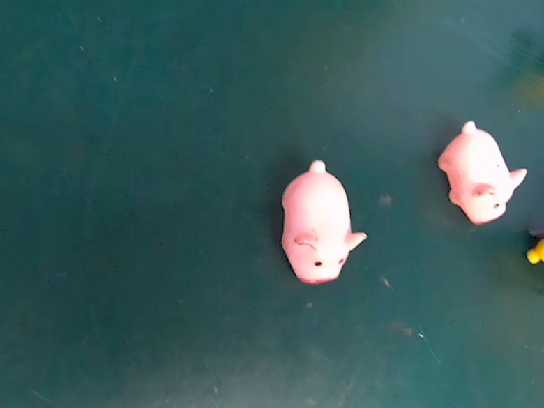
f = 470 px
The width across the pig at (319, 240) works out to 3 centimeters.
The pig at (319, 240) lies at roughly 20 centimeters from the camera.
